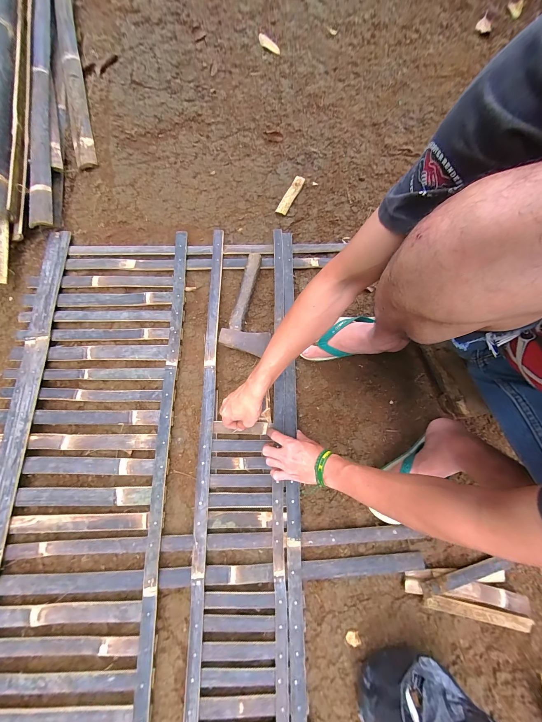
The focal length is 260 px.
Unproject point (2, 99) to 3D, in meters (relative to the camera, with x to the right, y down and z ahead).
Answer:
(-0.771, -0.751, 0.753)

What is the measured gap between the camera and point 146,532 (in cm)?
54.2

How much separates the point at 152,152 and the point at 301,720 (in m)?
1.361

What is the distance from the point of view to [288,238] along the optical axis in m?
0.721

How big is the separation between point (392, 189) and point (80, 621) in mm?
882

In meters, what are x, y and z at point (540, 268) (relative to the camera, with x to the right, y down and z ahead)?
(0.160, -0.055, 0.156)

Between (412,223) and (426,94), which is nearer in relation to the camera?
(412,223)

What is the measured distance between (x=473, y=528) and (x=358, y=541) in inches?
12.81

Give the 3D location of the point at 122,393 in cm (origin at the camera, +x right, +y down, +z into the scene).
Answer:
(-34.7, 7.6, 61.1)

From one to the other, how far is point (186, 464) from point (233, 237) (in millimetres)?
601

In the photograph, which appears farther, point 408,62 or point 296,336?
point 408,62

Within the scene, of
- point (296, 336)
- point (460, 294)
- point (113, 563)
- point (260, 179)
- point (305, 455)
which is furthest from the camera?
point (260, 179)

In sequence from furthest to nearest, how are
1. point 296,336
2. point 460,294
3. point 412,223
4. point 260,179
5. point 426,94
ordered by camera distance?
point 426,94
point 260,179
point 296,336
point 412,223
point 460,294

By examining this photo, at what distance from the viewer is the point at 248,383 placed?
491 mm

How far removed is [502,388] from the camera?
0.413 m

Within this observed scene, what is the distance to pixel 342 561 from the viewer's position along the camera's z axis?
1.730 ft

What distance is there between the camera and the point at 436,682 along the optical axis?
446mm

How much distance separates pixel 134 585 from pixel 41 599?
0.179 meters

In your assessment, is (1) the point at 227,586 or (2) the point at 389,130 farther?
(2) the point at 389,130

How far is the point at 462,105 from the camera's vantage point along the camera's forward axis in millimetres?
216

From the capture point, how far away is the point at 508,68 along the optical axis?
18.8 cm

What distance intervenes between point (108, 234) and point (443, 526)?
0.943m

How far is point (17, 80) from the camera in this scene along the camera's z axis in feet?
2.479
